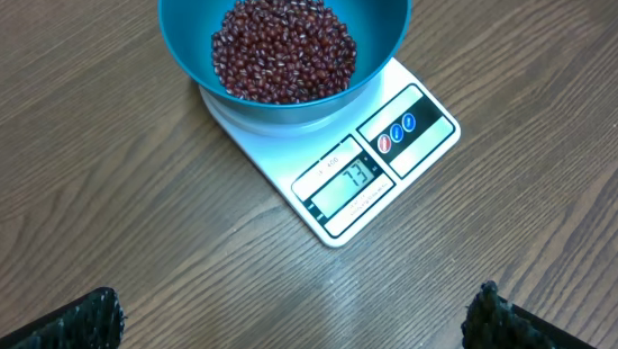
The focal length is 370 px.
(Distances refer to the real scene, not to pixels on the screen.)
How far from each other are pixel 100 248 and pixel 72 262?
0.95 inches

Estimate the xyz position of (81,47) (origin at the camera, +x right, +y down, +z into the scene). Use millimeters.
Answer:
(-220, -122, 347)

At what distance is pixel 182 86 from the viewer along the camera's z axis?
334 mm

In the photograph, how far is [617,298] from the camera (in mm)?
282

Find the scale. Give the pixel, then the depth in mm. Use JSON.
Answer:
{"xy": [372, 173], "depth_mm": 292}

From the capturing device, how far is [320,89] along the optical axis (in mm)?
282

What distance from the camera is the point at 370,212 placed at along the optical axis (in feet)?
0.93

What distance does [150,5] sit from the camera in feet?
1.19

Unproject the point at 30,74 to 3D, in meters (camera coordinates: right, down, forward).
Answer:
(-0.263, -0.094, 0.337)

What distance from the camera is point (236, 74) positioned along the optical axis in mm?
283

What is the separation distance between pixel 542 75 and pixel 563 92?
0.02m

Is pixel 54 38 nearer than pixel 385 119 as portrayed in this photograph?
No

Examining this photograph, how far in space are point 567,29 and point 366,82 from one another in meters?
0.27

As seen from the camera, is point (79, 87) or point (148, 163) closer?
point (148, 163)

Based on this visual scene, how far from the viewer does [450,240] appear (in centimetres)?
29.4

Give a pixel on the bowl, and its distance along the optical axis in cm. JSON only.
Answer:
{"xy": [382, 21], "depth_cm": 27.4}

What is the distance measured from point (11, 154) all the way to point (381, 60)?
32.3 cm

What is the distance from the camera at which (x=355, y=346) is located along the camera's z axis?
26.9 cm
